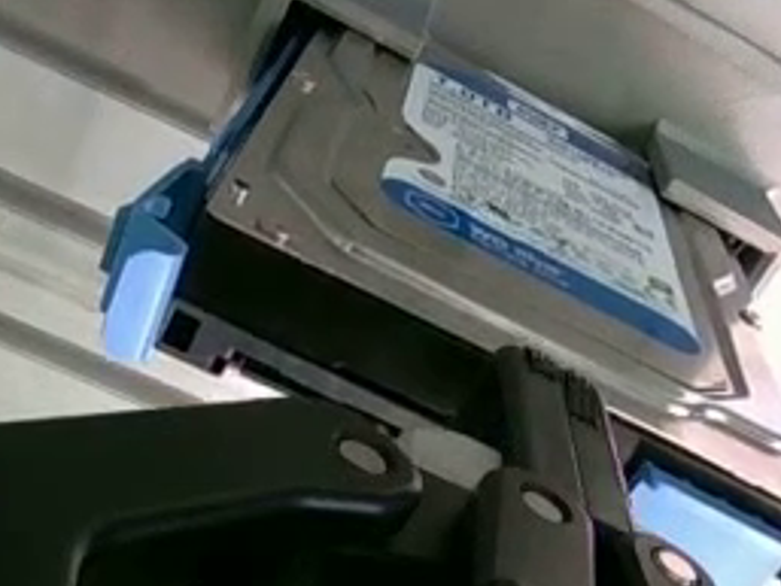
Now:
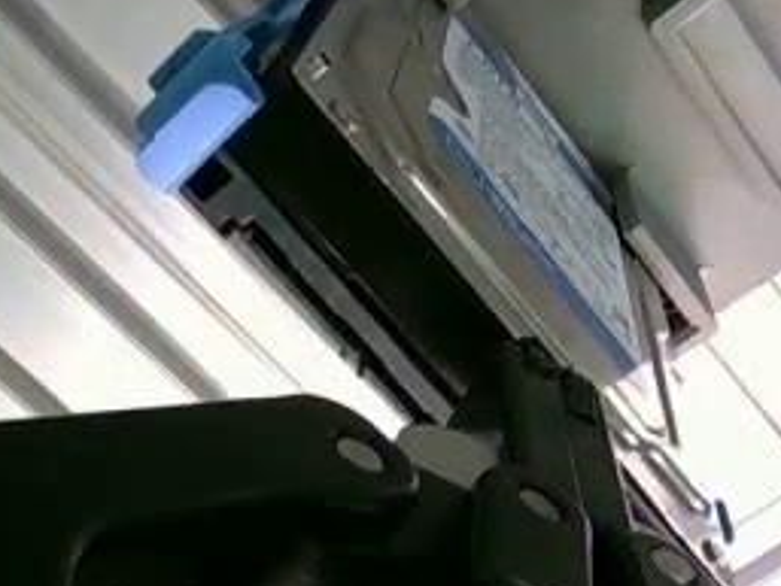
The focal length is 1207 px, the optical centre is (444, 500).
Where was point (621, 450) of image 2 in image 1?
[659, 426]
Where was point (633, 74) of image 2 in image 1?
[623, 35]
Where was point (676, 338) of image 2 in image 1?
[752, 272]
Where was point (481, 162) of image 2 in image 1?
[456, 201]
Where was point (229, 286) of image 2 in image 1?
hidden
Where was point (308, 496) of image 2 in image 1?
moved
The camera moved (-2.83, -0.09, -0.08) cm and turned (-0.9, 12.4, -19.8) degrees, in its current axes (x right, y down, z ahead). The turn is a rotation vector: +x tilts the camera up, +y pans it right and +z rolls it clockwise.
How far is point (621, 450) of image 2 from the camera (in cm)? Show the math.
In image 1: (659, 426)
Lens distortion: small
With the camera's turn undone = (659, 426) rotated by (0.9, -12.4, 19.8) degrees = (416, 440)
Parallax in x = 416 - 621 = -205 px
Pixels from centre = 416 - 444 = -28 px
Depth = (focal length * move right - pixels from centre * move ahead) / parallax = (1207 * (-2.83) - (-28) * (-0.08)) / (-205) = (-3415.81 - 2.24) / (-205) = -3418.05 / (-205) = 16.7 cm
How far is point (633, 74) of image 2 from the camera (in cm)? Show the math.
In image 1: (623, 35)
Lens distortion: small
With the camera's turn undone = (623, 35) rotated by (0.9, -12.4, 19.8) degrees = (513, 67)
Parallax in x = 513 - 633 = -120 px
Pixels from centre = 513 - 444 = 69 px
Depth = (focal length * move right - pixels from centre * move ahead) / parallax = (1207 * (-2.83) - 69 * (-0.08)) / (-120) = (-3415.81 - (-5.52)) / (-120) = -3410.29 / (-120) = 28.4 cm
